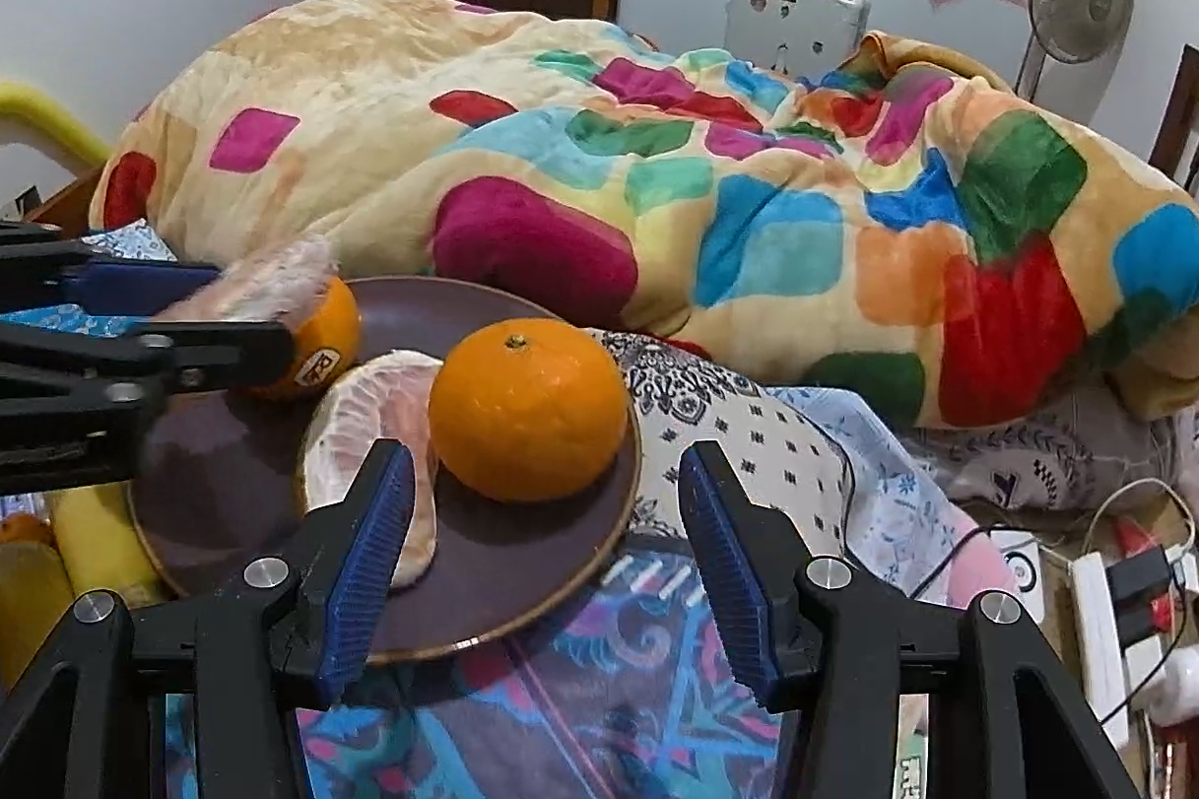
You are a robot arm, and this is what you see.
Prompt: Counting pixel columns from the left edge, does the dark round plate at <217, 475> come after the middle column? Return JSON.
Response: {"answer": "no"}

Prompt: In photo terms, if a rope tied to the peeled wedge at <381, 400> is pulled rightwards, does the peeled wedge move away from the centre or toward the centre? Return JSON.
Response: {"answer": "toward the centre"}

